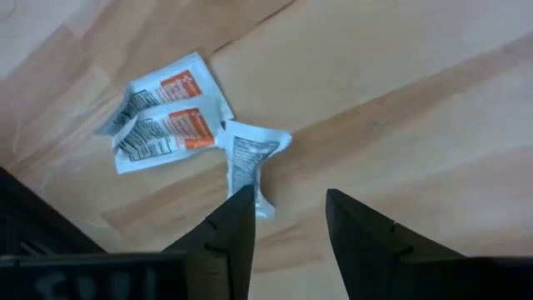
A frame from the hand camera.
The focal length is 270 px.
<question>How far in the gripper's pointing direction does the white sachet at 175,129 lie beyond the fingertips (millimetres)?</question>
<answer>34 millimetres</answer>
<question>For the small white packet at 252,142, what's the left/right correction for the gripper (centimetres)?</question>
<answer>Left: 1.8 centimetres</answer>
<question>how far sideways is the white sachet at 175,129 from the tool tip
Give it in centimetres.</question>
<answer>Left: 5.7 centimetres</answer>
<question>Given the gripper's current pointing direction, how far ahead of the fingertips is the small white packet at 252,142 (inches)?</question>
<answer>1.0 inches</answer>
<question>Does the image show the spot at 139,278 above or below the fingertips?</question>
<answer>Below</answer>
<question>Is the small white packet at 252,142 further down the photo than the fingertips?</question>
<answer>No</answer>
